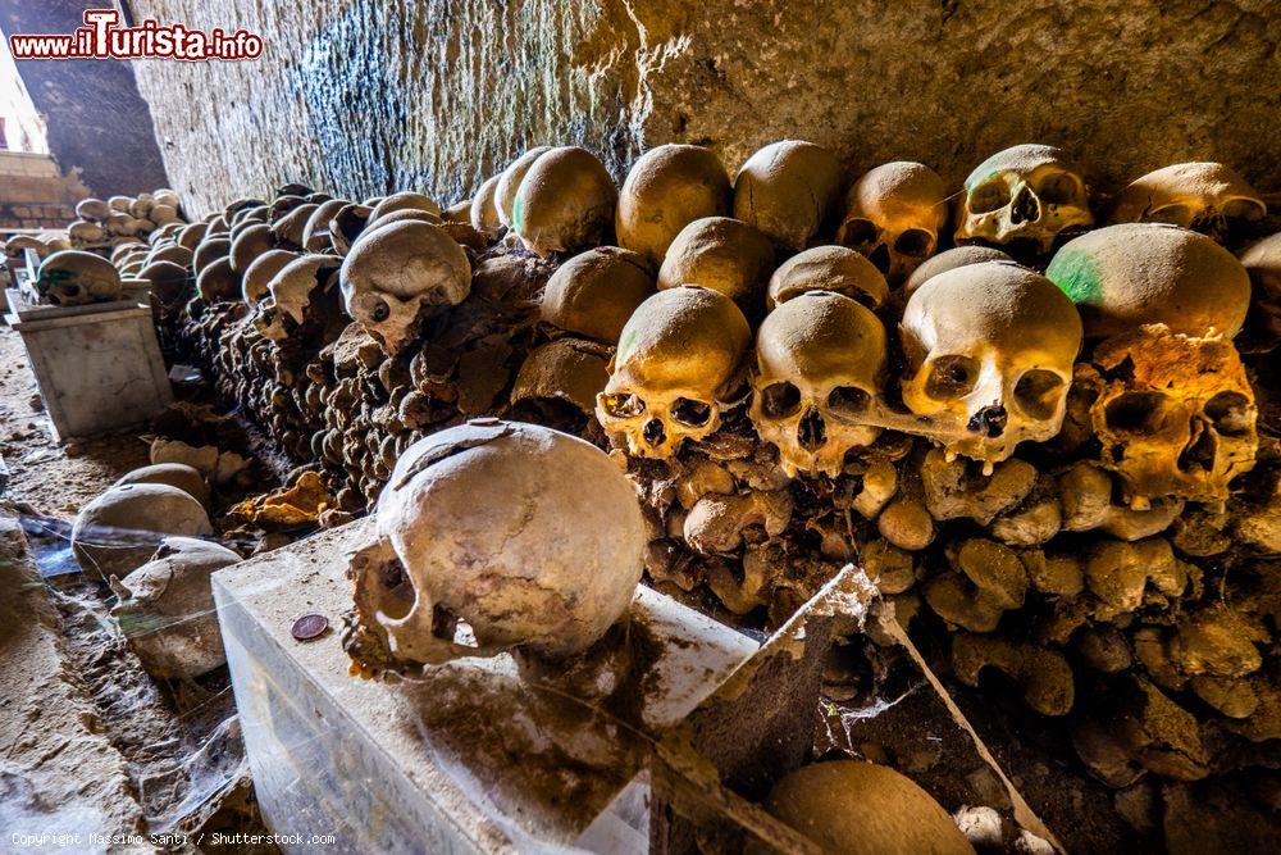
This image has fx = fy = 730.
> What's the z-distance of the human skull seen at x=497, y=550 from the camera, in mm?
436
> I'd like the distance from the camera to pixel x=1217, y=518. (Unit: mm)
558
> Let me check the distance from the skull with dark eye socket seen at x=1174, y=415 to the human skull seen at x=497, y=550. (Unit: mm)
478
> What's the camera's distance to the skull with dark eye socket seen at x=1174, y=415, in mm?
515
